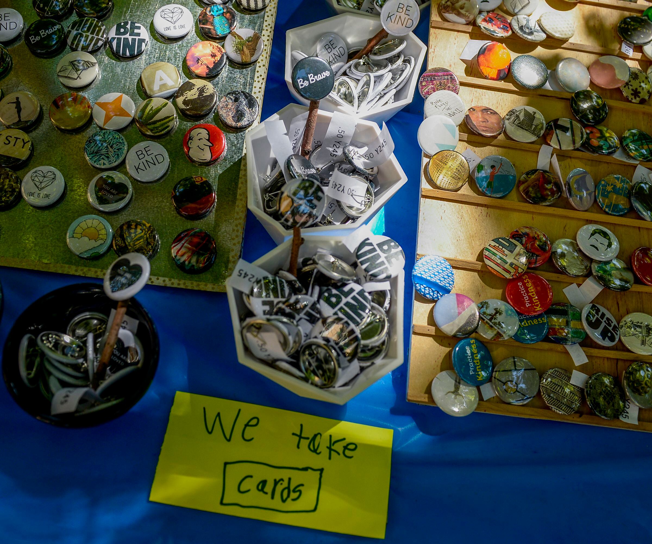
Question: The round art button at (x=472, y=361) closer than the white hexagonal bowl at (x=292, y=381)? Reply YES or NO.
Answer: NO

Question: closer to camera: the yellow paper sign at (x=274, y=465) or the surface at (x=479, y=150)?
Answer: yellow paper sign at (x=274, y=465)

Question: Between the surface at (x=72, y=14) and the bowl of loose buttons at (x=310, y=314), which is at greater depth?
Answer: surface at (x=72, y=14)

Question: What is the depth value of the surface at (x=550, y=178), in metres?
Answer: 0.527

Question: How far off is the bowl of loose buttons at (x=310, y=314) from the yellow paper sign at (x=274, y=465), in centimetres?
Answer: 11.7

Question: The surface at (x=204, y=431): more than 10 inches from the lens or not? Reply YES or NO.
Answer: YES

